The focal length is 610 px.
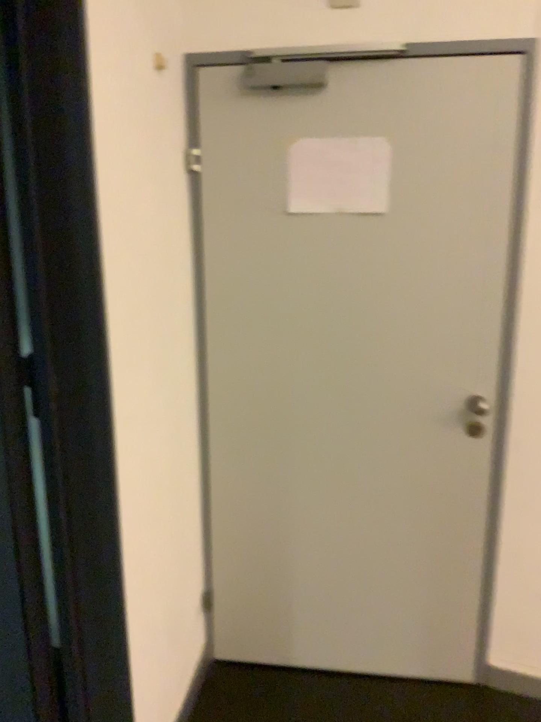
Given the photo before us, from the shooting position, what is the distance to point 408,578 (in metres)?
2.07

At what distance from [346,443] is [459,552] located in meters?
0.53

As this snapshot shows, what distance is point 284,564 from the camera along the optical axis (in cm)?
212

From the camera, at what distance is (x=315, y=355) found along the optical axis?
1.94 m

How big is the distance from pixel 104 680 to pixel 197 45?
1746 millimetres

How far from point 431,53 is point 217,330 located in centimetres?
102

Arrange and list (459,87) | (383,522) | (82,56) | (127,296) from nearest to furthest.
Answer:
(82,56)
(127,296)
(459,87)
(383,522)

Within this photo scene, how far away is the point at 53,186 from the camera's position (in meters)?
1.23

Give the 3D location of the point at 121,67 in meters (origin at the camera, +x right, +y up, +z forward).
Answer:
(-0.35, 0.68, 1.45)

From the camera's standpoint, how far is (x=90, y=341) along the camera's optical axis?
4.28 ft

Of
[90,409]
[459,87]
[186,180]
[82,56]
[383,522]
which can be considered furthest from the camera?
[383,522]

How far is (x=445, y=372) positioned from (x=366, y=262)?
0.42 m

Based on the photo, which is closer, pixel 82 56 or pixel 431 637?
pixel 82 56

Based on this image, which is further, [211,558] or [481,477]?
[211,558]

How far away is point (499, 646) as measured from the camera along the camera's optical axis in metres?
2.07

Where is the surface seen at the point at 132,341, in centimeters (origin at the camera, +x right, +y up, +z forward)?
(-35, 3, 157)

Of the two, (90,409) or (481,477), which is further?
(481,477)

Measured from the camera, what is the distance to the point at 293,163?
1.81 metres

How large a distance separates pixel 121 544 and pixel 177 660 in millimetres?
685

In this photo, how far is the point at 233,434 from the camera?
6.70 ft

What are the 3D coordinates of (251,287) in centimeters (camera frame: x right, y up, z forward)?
(-6, 21, 192)

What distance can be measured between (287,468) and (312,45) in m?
1.30

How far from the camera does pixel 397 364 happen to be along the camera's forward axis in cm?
191
